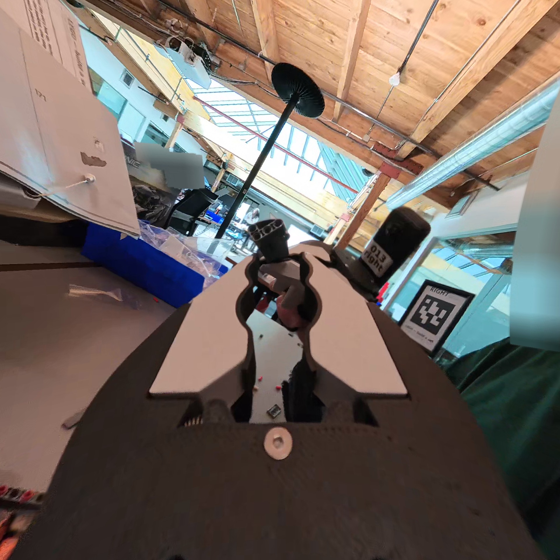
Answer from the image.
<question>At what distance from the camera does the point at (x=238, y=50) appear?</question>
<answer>I'd say 13.5 ft.</answer>
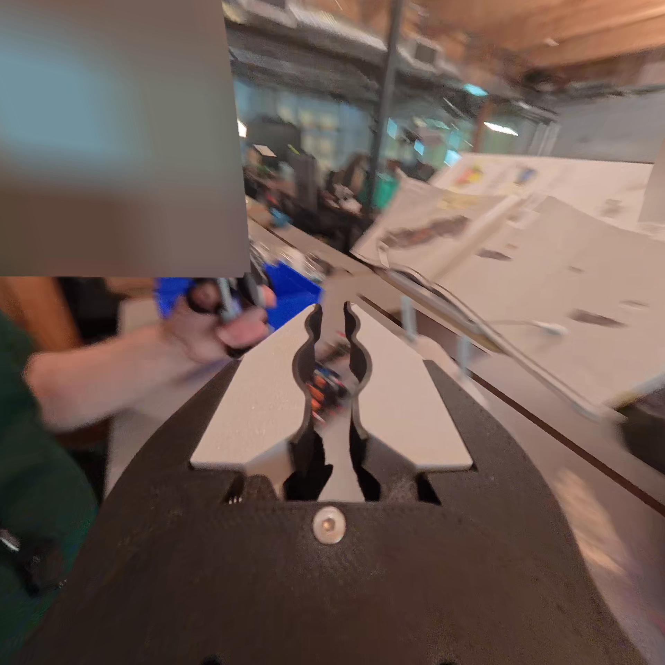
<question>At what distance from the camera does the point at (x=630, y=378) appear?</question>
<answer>I'd say 0.9 ft.</answer>
